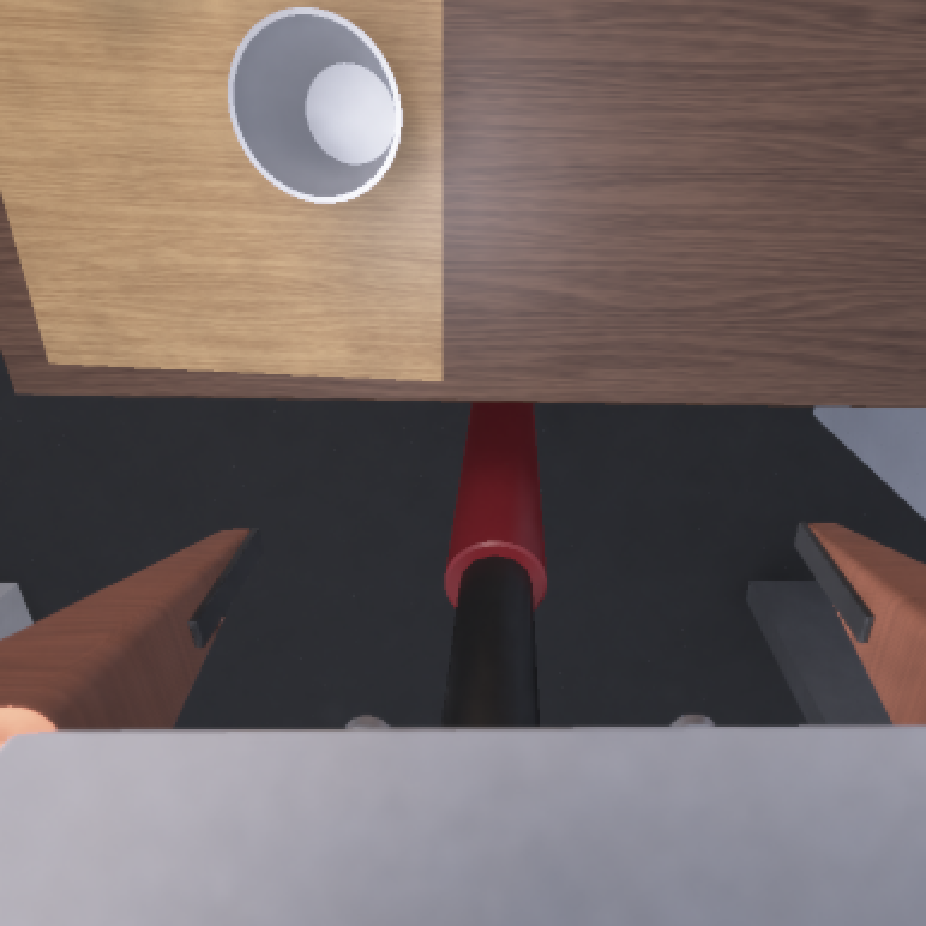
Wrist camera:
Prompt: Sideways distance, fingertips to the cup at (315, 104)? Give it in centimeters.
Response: I'd say 13.4 centimeters left.

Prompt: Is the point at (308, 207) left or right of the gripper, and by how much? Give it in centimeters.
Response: It comes to 14.9 centimeters left.

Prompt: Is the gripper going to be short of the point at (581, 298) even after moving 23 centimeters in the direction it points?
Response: Yes.

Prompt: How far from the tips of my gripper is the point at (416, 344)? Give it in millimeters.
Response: Looks like 389 millimeters.

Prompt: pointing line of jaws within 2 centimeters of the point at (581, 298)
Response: No.

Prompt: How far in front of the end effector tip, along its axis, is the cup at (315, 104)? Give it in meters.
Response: Approx. 0.369 meters.

